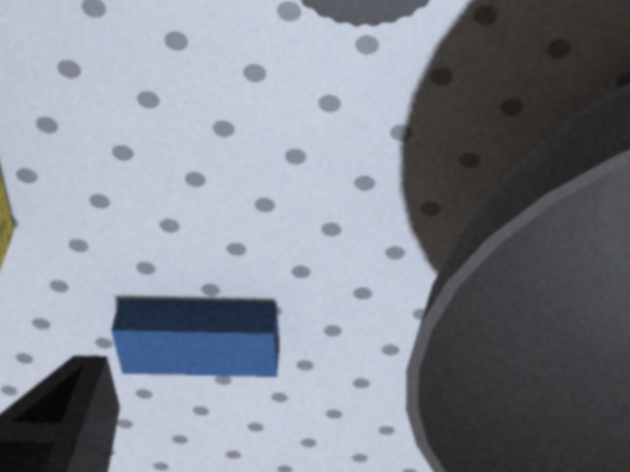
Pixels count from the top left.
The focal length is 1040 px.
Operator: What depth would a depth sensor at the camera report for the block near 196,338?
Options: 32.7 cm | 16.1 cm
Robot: 32.7 cm
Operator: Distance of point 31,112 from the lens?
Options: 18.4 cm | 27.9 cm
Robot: 27.9 cm
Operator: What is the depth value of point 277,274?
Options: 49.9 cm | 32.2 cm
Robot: 32.2 cm
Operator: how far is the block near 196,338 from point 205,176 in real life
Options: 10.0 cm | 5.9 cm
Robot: 5.9 cm
